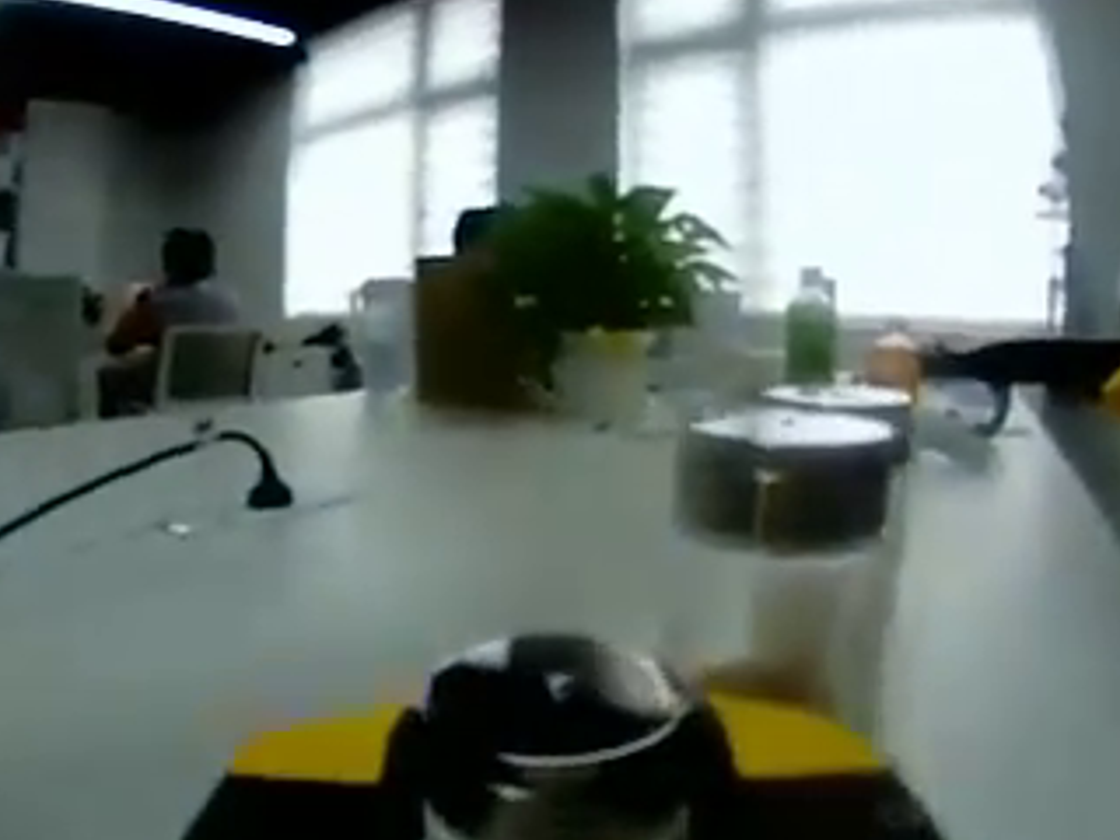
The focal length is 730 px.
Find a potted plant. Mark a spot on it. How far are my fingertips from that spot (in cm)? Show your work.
Where the fingertips would meet: pixel (549, 667), depth ≈ 12.4 cm
Potted plant: pixel (600, 271), depth ≈ 107.2 cm
Forward = object depth - fingertip depth = 107.2 - 12.4 = 94.8 cm
Right of the fingertips ≈ 5.6 cm
Down from the fingertips ≈ -21.9 cm
Distance = √(forward² + right² + down²) = √(94.8² + 5.6² + (-21.9)²) = 97.5 cm
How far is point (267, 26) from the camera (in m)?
3.451
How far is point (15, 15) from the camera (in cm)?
320.8
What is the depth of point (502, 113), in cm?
328.5
